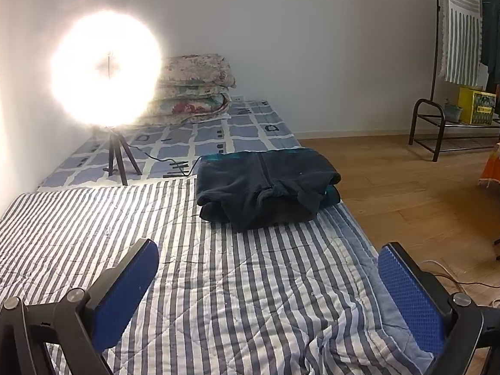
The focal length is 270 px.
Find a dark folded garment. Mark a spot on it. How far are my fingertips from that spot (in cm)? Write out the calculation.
Where the fingertips would meet: pixel (265, 234), depth ≈ 12.9 cm
Dark folded garment: pixel (267, 187), depth ≈ 57.1 cm
Ahead = object depth - fingertip depth = 57.1 - 12.9 = 44.2 cm
Right of the fingertips ≈ 0.8 cm
Down from the fingertips ≈ 2.1 cm
Total distance = sqrt(ahead^2 + right^2 + down^2) = sqrt(44.2^2 + 0.8^2 + 2.1^2) = 44.3 cm
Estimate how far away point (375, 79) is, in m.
1.834
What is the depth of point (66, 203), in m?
0.621
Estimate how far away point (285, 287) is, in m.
0.399
